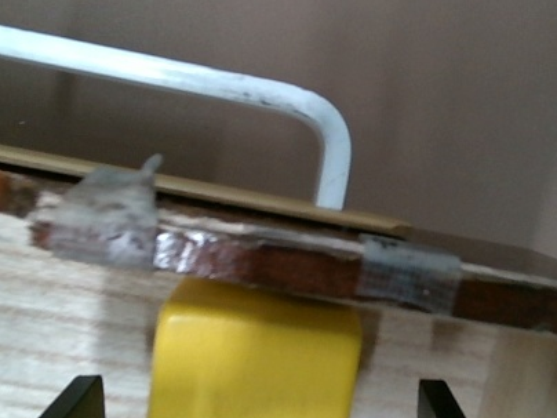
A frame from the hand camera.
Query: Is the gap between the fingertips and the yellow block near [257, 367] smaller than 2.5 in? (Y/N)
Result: Y
